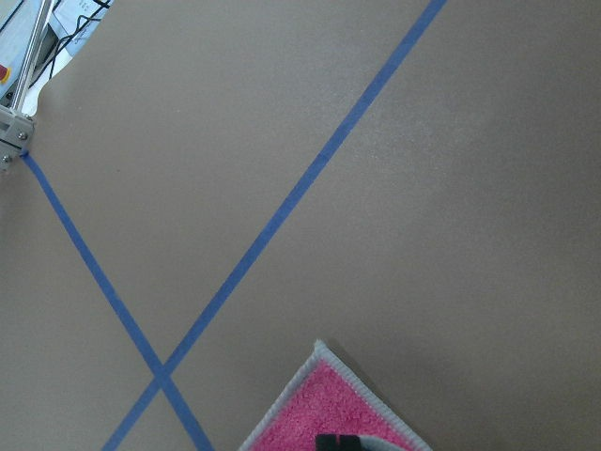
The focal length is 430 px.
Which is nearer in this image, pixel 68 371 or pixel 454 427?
pixel 454 427

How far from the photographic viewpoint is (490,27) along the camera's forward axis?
252 millimetres

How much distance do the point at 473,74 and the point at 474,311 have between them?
0.135 metres

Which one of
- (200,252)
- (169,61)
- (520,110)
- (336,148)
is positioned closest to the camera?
(520,110)

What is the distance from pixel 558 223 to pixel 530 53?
9.8 centimetres

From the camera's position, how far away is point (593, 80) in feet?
0.701

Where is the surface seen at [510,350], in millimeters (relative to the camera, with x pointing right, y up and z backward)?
(95, -58, -197)

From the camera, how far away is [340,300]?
24.8 cm

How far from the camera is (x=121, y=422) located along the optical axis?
30.5 centimetres

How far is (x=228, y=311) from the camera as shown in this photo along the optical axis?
286 mm

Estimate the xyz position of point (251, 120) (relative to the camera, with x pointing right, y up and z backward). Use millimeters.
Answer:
(-38, 79, -332)

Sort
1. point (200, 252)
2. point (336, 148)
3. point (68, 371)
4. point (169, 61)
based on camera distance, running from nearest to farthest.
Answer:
point (336, 148), point (200, 252), point (68, 371), point (169, 61)

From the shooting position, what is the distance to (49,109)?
1.694 feet

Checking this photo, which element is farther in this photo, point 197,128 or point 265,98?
point 197,128

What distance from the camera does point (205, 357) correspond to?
28.5 cm

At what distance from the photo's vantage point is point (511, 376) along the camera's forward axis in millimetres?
193

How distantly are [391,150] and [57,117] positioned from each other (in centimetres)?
41.9

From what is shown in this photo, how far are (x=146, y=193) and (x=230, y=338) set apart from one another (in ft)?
0.529

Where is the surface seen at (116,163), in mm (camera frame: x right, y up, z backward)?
(-174, 57, -409)

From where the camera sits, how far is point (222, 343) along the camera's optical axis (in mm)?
281

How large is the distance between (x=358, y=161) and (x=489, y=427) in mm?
159

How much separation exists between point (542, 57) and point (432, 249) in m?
0.118
